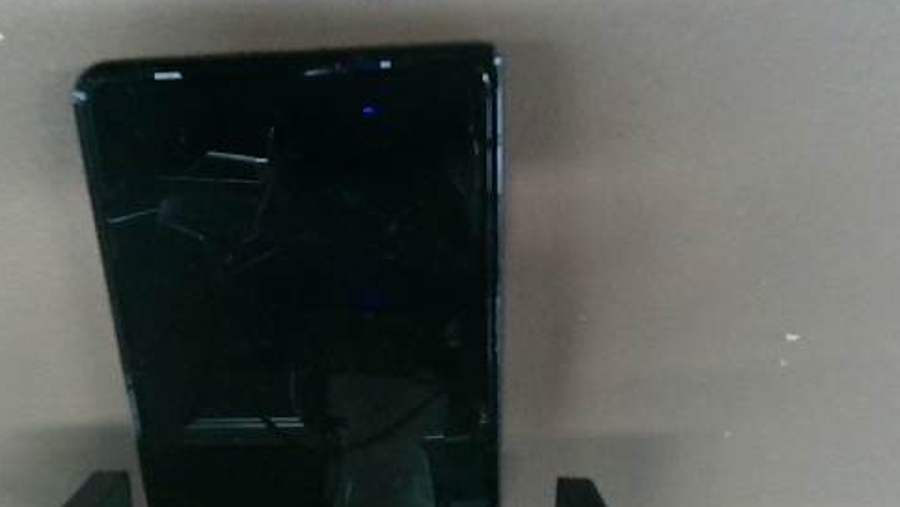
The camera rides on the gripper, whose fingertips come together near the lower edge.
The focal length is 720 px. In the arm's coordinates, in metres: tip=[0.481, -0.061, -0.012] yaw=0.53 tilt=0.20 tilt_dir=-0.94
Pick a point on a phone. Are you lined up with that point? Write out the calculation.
Phone: pixel (295, 205)
Spot straight below the gripper: (350, 494)
Offset right in the picture ≈ -0.006 m
Offset up in the picture ≈ 0.077 m
Picture right, in the arm's axes = (cos(yaw), sin(yaw)) = (cos(0.53), sin(0.53)) = (0.863, 0.506)
Picture up, in the arm's axes = (-sin(yaw), cos(yaw)) = (-0.506, 0.863)
Move = offset right · picture right + offset up · picture up = -0.006 · (0.863, 0.506) + 0.077 · (-0.506, 0.863) = (-0.044, 0.063) m
Target = tip + move = (0.481, -0.061) + (-0.044, 0.063) = (0.437, 0.002) m
Length of the move = √((-0.044)² + 0.063²) = 0.077 m
Lined up (within 0.02 m)? 0.077 ≥ 0.02, so no
